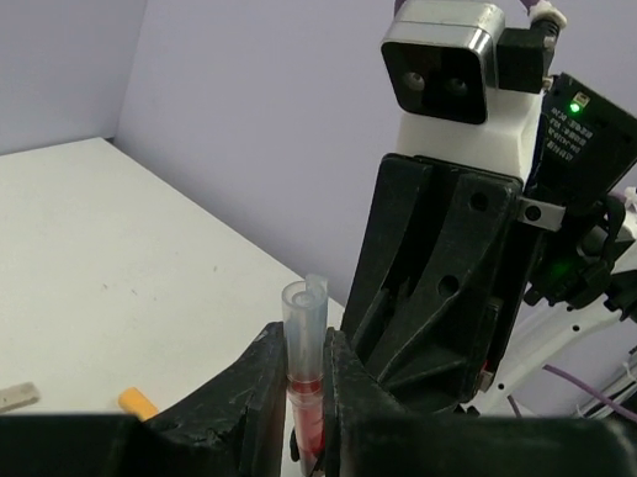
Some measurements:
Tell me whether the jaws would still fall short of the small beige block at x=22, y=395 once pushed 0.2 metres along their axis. Nope.
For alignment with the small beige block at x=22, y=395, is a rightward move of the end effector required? Nope.
